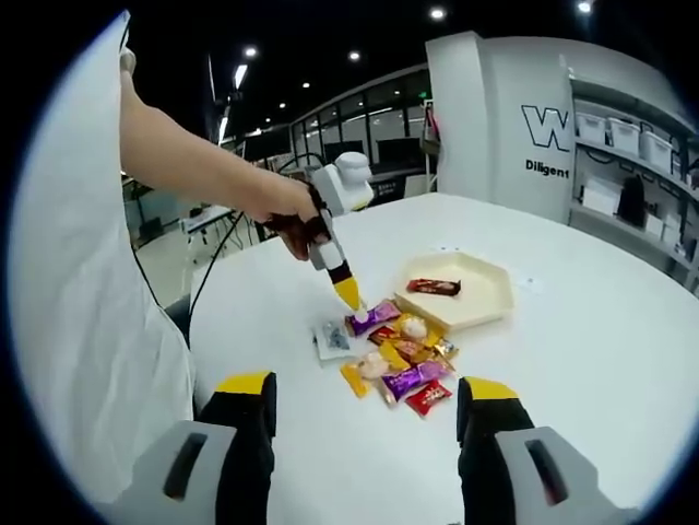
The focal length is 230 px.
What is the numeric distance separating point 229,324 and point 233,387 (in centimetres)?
34.7

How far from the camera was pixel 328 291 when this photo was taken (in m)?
0.438

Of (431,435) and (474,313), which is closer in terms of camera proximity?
(431,435)

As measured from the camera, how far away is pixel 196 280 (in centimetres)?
54.2

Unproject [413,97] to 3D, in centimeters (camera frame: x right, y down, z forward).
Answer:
(78.1, -268.4, 273.9)

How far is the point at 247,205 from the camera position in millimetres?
250

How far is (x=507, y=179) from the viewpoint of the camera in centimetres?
204.7

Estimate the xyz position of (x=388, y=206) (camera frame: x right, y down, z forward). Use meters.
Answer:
(0.111, -0.286, 0.963)

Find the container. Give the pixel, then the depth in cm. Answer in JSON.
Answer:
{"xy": [481, 307], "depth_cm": 33.9}

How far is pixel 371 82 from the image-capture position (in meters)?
2.906

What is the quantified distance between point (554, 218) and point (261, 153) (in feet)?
11.727

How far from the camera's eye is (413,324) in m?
0.308

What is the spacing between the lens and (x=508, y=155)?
1.912 meters

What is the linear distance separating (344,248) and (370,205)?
1895 millimetres

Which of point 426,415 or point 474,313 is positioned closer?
point 426,415

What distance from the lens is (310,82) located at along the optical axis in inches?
130.12

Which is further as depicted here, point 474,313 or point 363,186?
point 474,313
